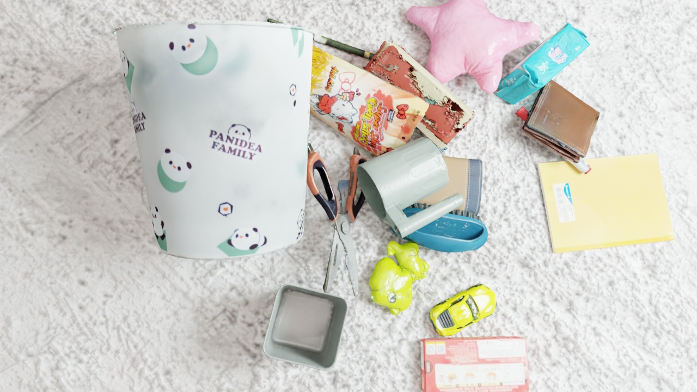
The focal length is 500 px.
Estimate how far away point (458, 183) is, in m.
0.738
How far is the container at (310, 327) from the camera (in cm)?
65.4
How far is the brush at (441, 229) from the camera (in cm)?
71.5
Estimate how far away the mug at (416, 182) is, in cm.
68.3
